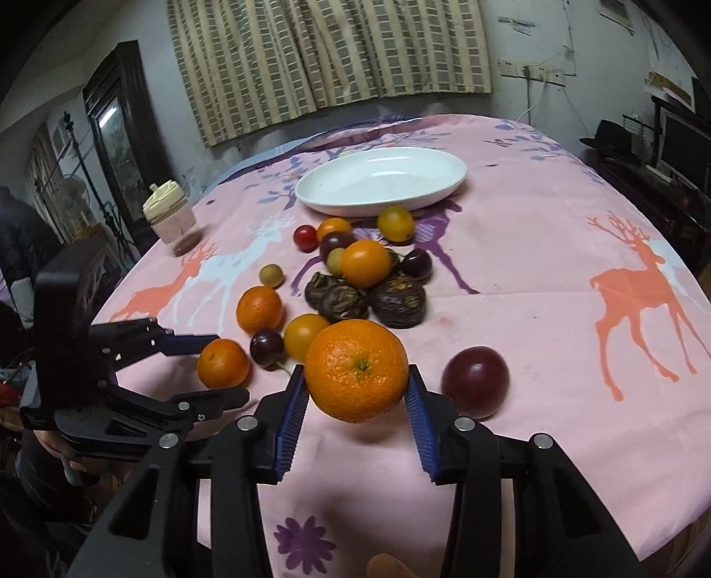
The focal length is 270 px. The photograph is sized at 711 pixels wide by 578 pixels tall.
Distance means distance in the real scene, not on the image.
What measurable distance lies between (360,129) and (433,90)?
1.640ft

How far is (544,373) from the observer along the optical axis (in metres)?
0.144

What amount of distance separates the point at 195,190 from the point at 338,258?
138.1cm

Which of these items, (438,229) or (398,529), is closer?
(398,529)

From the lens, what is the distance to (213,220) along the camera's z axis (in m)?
0.470

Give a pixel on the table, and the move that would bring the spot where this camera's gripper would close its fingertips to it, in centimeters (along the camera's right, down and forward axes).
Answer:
(556, 249), offset (20.0, -9.0, 9.1)

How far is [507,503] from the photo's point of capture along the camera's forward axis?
9.3cm

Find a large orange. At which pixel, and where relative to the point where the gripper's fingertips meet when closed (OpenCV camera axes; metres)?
(357, 371), offset (-0.001, -0.010, -0.025)

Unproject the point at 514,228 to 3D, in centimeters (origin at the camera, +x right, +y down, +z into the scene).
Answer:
(17.3, -8.2, 25.8)

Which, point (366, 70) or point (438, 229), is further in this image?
point (366, 70)

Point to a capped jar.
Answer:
(171, 218)

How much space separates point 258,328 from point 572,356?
238mm

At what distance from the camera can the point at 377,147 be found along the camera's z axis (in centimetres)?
55.4

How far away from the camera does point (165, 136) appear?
1.137 m

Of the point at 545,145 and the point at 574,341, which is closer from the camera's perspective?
the point at 574,341

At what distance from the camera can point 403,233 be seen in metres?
0.268

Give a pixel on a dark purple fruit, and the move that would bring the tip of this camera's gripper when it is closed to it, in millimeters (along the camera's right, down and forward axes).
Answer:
[476,383], offset (60, 4, -3)

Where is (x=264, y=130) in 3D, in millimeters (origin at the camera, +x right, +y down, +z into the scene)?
(-472, -875, 1137)

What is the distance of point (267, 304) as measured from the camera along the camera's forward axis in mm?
213

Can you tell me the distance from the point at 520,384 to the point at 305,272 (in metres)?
0.222

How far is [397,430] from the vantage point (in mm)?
141
